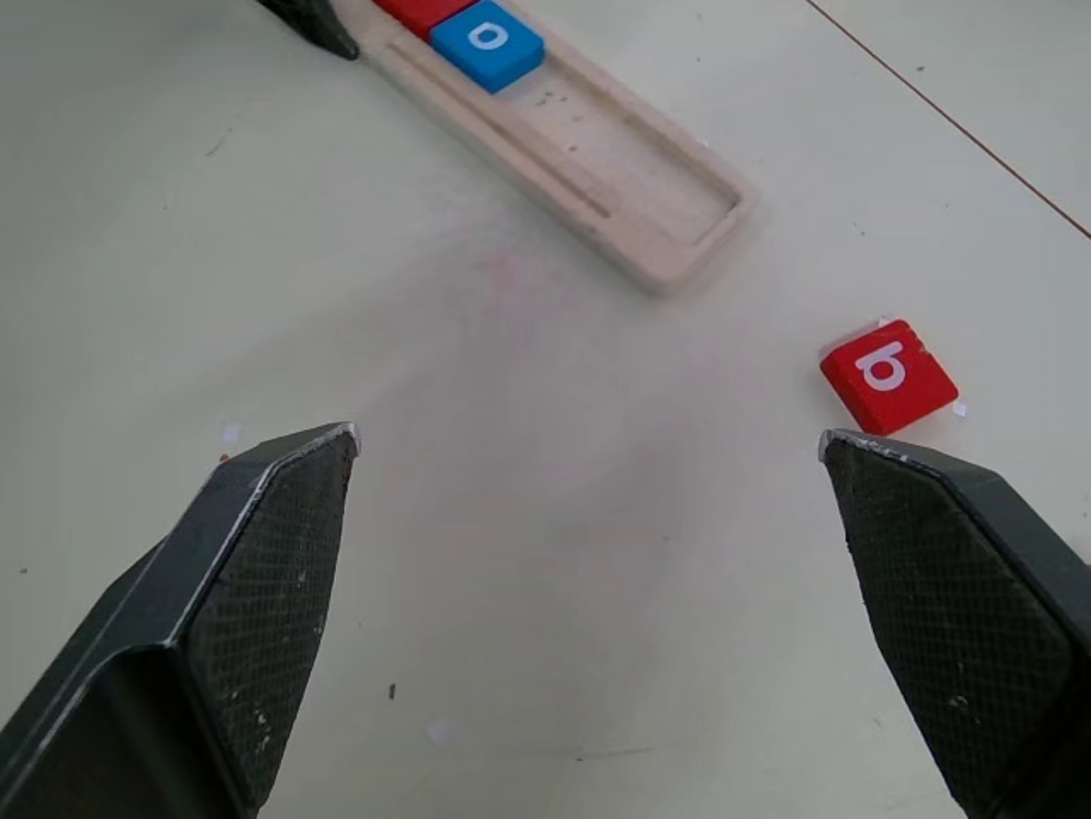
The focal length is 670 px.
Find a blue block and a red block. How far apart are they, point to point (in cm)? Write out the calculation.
Blue block: pixel (483, 38), depth ≈ 24.8 cm
Red block: pixel (888, 379), depth ≈ 19.8 cm
Gap across the image ≈ 17.9 cm
Depth gap = 24.8 - 19.8 = 5.0 cm
Straight-line distance = √(gap across the image² + depth gap²) = √(17.9² + 5.0²) = 18.6 cm
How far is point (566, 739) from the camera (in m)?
0.153
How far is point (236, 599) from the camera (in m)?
0.063
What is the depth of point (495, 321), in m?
0.203
